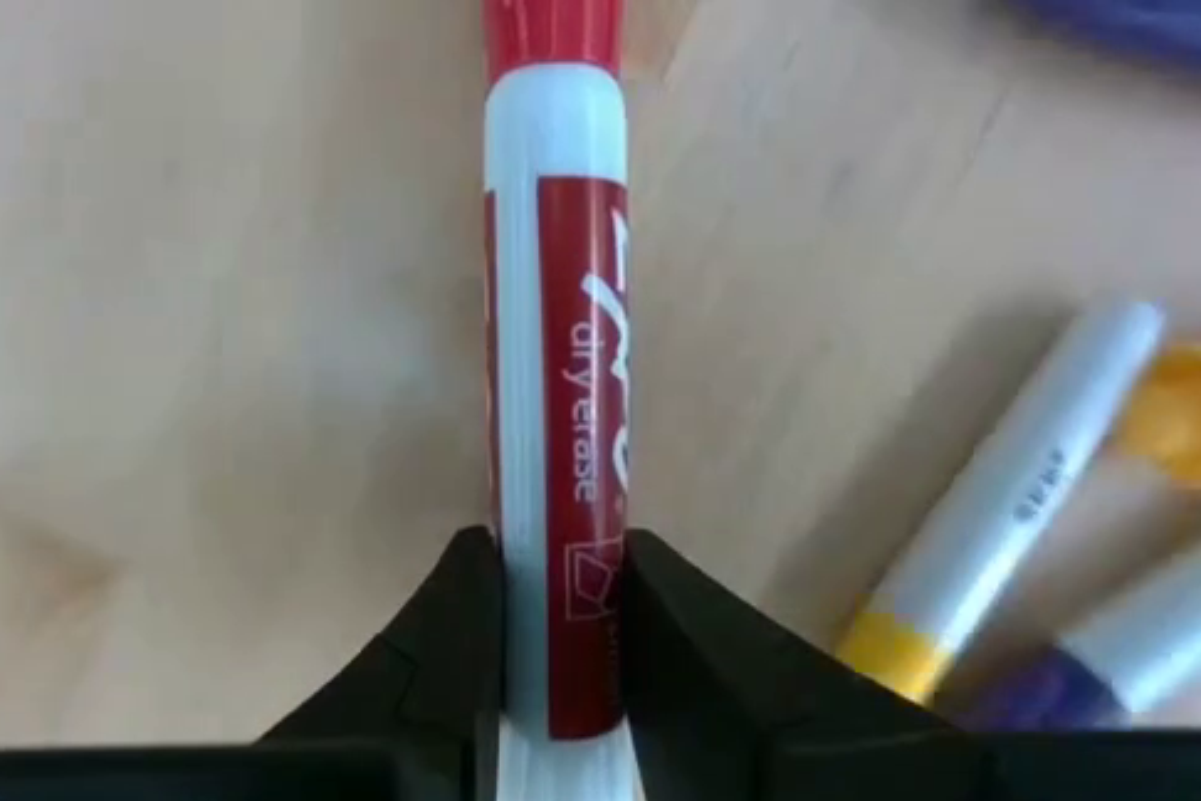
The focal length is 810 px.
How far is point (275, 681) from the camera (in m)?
0.12
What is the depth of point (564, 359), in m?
0.09
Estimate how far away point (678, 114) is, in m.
0.10
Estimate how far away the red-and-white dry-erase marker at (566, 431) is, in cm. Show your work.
True size ~ 1.6 cm
Opposite edges: (490, 433), (626, 431)
Size in pixels = sqrt((626 - 490)**2 + (433 - 431)**2) = 136 px
Distance = focal length * true size / size in pixels = 810 * 1.6 / 136 = 9.5 cm
